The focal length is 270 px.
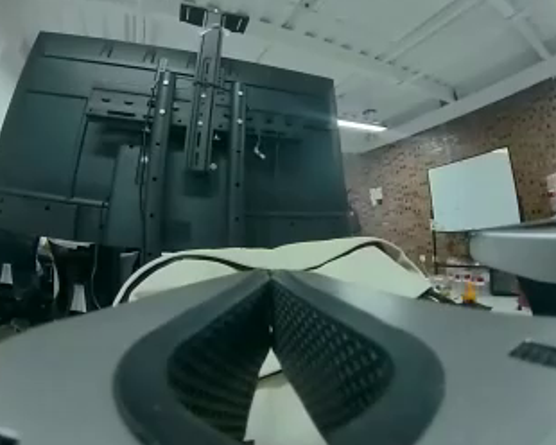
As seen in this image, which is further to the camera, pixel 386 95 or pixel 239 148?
pixel 386 95

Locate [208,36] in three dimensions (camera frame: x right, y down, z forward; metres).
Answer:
(-0.236, -0.601, 0.734)

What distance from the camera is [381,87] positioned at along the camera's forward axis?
11.494ft

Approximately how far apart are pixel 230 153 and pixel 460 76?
4.15 meters

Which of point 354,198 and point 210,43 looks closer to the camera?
point 210,43

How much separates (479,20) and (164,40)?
3.50m

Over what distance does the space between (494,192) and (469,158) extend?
56.2cm

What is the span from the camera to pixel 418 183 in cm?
430.8

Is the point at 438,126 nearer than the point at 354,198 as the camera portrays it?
Yes

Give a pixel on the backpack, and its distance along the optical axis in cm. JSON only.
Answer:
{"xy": [320, 257], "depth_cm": 31.3}

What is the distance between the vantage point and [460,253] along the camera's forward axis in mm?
3473

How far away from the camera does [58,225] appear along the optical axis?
652mm

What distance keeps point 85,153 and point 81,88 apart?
225 mm

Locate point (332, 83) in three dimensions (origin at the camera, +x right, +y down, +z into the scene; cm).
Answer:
(24.7, -59.7, 106.1)

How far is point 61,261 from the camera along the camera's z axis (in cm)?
143.0

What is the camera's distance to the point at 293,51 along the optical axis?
2.59 m

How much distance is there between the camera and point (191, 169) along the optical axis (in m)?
0.72

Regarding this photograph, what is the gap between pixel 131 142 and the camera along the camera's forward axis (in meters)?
0.72
